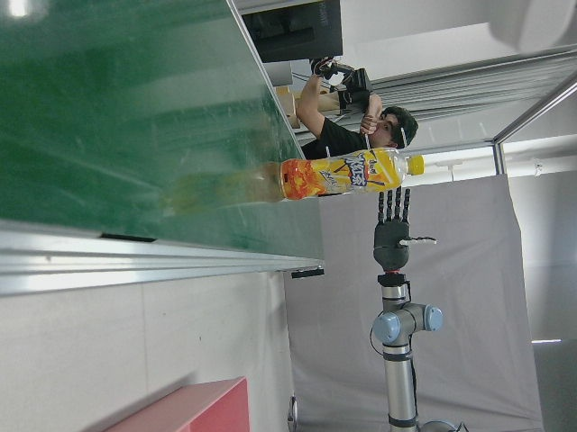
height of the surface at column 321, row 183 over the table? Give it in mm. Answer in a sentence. Its height is 61 mm.
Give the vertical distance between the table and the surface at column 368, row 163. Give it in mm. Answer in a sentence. It's 137 mm up.
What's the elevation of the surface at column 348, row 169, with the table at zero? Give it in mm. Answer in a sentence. It's 105 mm up.
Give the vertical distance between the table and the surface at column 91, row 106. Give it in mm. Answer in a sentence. Its height is 0 mm.
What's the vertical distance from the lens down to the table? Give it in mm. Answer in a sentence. It's 99 mm up.
